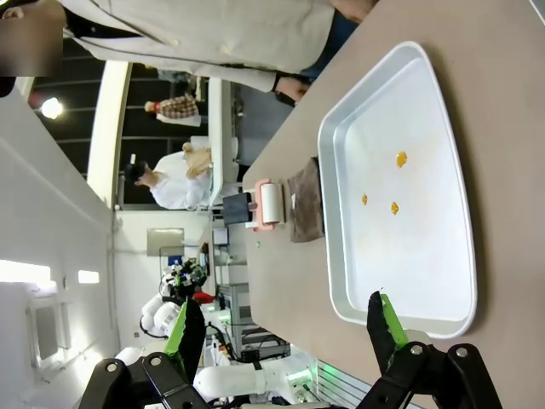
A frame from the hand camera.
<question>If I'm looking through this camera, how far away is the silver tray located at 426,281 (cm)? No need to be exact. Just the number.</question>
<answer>34</answer>
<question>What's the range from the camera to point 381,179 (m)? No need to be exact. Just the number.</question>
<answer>0.43</answer>
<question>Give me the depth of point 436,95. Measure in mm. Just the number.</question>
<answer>317</answer>
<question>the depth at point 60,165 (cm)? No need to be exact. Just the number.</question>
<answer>309</answer>
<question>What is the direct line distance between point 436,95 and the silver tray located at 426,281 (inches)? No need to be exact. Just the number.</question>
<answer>9</answer>
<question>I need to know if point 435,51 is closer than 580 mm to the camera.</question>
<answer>yes</answer>
